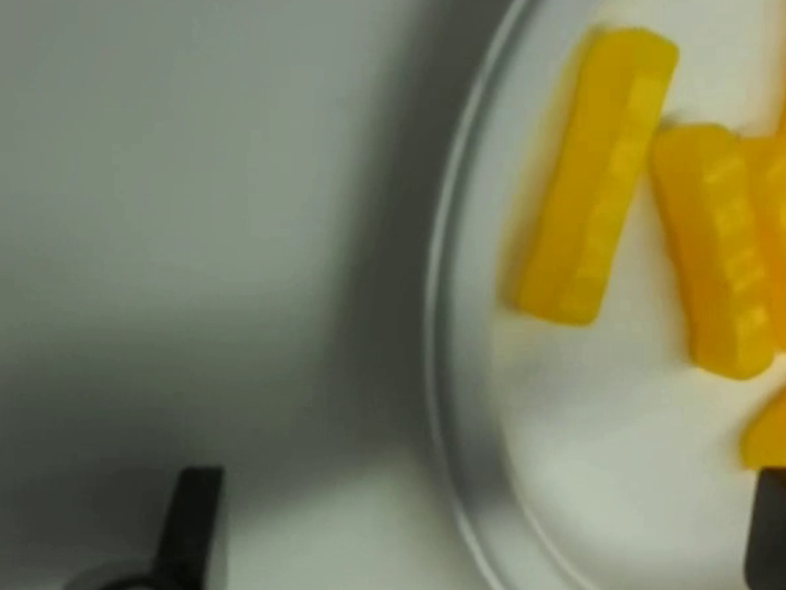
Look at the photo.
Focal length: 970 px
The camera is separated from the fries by 18.7 centimetres.
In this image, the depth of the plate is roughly 20.7 centimetres.
